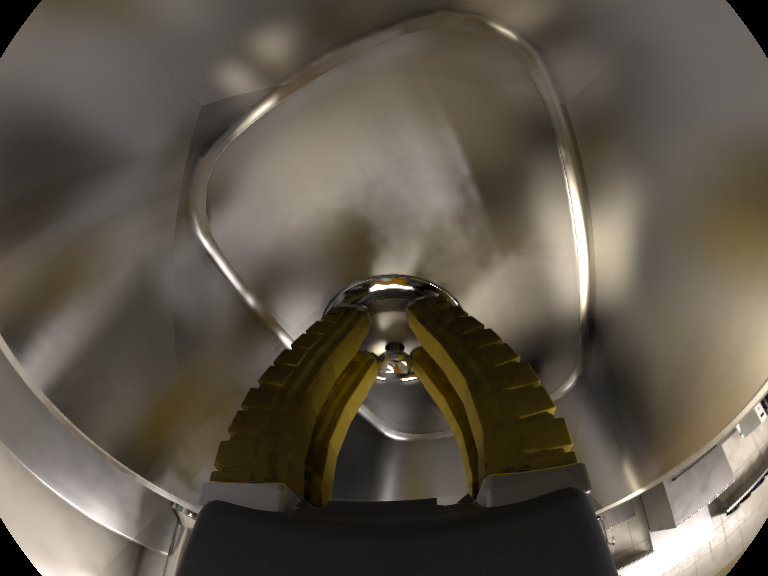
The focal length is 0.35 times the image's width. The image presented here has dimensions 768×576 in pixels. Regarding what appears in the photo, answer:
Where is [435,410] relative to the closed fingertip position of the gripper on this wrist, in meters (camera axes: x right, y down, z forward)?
(0.040, 0.078, 0.069)

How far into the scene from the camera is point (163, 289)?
0.332 feet

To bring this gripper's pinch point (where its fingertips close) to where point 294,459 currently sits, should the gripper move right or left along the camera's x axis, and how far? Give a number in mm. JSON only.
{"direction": "left", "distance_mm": 29}

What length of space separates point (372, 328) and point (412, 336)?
2.3 cm

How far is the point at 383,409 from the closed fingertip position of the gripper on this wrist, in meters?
0.103

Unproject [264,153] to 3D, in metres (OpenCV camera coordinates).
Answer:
(-0.055, -0.062, 0.105)

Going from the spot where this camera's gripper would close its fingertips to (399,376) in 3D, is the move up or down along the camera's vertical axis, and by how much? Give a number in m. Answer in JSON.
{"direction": "down", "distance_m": 0.022}

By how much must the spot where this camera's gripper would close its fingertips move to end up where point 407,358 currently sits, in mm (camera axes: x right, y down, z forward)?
(9, 10, -2)

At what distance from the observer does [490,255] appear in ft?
0.428

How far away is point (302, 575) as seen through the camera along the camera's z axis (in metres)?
0.027

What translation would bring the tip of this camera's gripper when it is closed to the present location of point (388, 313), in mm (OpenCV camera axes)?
(-2, -14, 1)

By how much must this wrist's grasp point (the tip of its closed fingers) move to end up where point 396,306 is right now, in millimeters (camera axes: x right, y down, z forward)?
(3, -18, -1)

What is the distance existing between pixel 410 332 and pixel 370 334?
0.075 feet

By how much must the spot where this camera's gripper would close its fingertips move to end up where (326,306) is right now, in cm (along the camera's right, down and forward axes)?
(-3.7, -1.7, 0.9)

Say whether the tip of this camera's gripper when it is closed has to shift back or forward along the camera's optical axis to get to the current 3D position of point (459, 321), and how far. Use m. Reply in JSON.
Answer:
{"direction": "back", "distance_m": 0.036}

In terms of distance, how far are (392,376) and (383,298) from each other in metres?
0.044

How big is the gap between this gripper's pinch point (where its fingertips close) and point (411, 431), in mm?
148

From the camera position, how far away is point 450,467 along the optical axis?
0.691 feet

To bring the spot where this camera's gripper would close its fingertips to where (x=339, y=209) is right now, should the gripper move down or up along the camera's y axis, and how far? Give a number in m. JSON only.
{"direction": "up", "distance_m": 0.064}

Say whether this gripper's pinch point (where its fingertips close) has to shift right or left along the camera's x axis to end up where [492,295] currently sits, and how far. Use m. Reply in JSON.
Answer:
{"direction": "right", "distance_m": 0.057}
